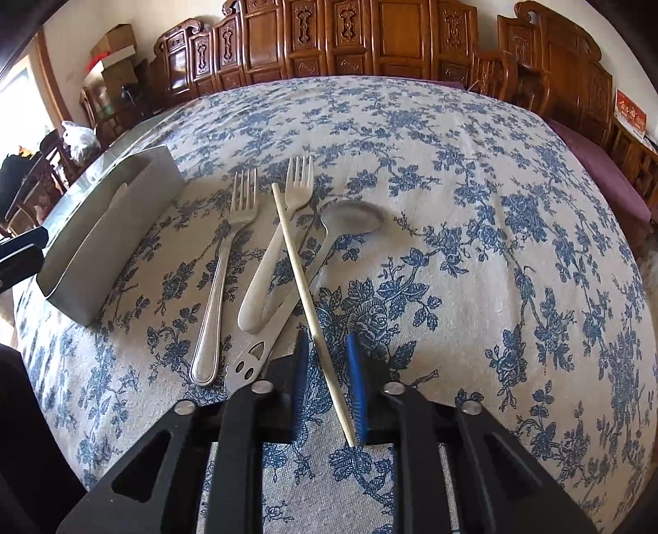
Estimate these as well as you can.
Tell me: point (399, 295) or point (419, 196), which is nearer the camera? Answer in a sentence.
Looking at point (399, 295) and point (419, 196), the camera sits closer to point (399, 295).
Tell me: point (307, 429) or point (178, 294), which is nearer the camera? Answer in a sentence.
Looking at point (307, 429) and point (178, 294), the camera sits closer to point (307, 429).
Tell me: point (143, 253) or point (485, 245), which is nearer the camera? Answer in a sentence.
Looking at point (143, 253) and point (485, 245), the camera sits closer to point (485, 245).
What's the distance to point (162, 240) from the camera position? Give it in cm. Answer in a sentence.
The depth of point (162, 240) is 20.0 cm.
